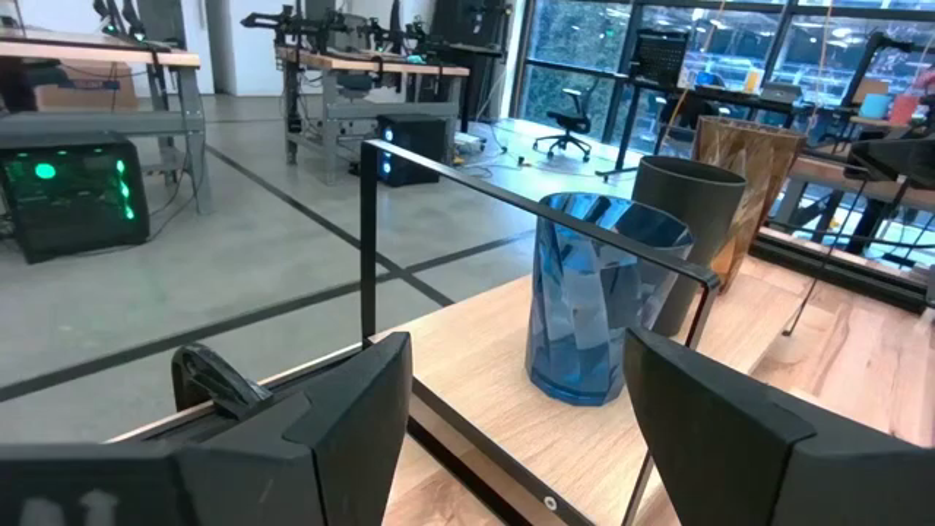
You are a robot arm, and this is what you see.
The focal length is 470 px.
**gripper pushed 22 centimetres where it points... still short of the blue tumbler near (x=602, y=290)?**
no

**which way to nudge the arm for the blue tumbler near (x=602, y=290), left or right
Answer in a sentence.**
The answer is right.

